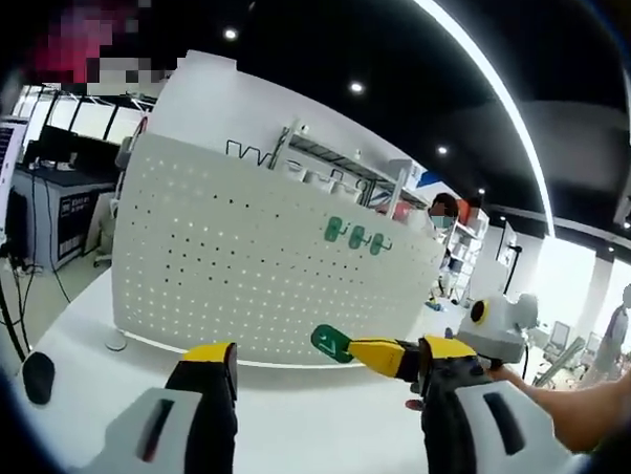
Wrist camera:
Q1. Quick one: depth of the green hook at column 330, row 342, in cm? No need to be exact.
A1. approximately 18 centimeters

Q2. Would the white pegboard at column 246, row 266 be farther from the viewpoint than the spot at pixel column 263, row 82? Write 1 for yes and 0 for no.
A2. 0

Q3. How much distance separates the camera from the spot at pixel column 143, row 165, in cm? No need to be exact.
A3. approximately 25 centimeters

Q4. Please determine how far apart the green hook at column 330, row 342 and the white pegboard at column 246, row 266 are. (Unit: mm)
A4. approximately 215 millimeters

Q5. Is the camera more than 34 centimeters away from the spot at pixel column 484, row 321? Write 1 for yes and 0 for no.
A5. 0

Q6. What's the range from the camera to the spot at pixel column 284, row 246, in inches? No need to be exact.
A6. approximately 14 inches

